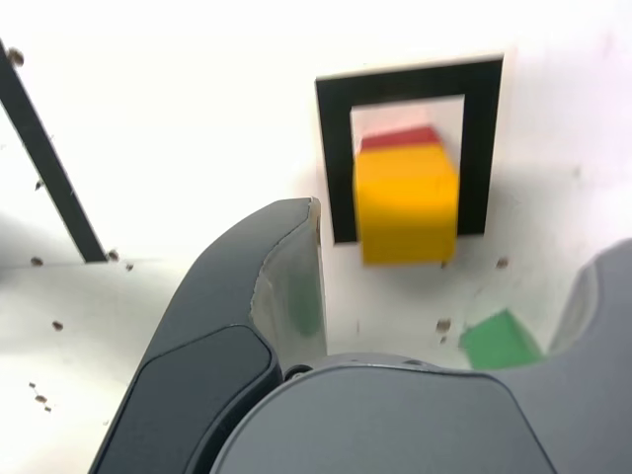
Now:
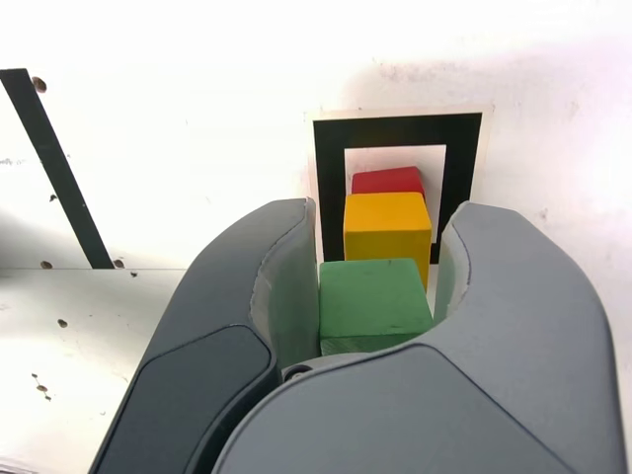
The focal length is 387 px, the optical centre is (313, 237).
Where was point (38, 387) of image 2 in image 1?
[36, 398]
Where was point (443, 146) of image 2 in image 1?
[461, 96]
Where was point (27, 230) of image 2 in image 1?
[13, 224]
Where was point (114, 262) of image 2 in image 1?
[107, 254]
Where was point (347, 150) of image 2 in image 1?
[354, 108]
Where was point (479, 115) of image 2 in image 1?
[500, 60]
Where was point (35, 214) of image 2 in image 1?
[19, 206]
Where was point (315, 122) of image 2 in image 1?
[318, 82]
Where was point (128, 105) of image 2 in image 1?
[113, 74]
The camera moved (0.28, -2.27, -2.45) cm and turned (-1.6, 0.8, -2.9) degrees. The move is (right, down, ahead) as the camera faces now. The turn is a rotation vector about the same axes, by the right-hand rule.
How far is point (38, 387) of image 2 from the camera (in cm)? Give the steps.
Match in image 1: (36, 398)
Lens distortion: small
With the camera's turn undone = (36, 398) rotated by (1.6, -0.8, 2.9) degrees = (23, 373)
Parallax in x = 23 - 38 = -15 px
Pixels from centre = 23 - 313 = -290 px
Depth = (focal length * move right - pixels from centre * move ahead) / parallax = (387 * 0.28 - (-290) * (-2.45)) / (-15) = (108.36 - 710.5) / (-15) = -602.14 / (-15) = 40.1 cm
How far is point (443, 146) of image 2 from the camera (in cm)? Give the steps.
Match in image 1: (461, 96)
Lens distortion: small
With the camera's turn undone = (461, 96) rotated by (1.6, -0.8, 2.9) degrees = (464, 92)
Parallax in y = 92 - 146 = -54 px
Pixels from centre = 92 - 237 = -145 px
Depth = (focal length * move down - pixels from centre * move ahead) / parallax = (387 * (-2.27) - (-145) * (-2.45)) / (-54) = (-878.49 - 355.25) / (-54) = -1233.74 / (-54) = 22.8 cm
